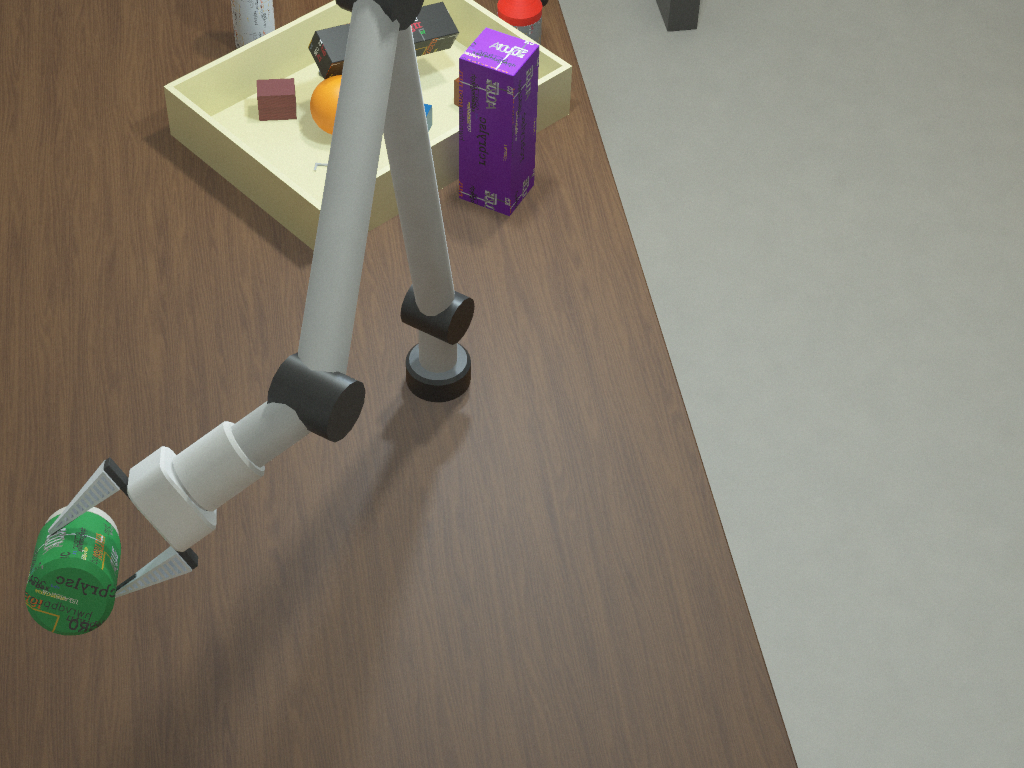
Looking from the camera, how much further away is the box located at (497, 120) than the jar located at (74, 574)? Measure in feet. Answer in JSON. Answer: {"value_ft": 2.2}
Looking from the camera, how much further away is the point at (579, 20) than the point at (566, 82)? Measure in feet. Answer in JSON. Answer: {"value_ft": 5.1}
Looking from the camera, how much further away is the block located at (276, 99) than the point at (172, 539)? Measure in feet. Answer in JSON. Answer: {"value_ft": 2.6}
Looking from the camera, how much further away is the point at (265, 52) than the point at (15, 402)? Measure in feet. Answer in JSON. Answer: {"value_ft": 1.1}
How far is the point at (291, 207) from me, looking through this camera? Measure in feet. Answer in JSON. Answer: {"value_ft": 7.0}
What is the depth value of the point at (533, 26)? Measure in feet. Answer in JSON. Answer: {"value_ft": 7.7}
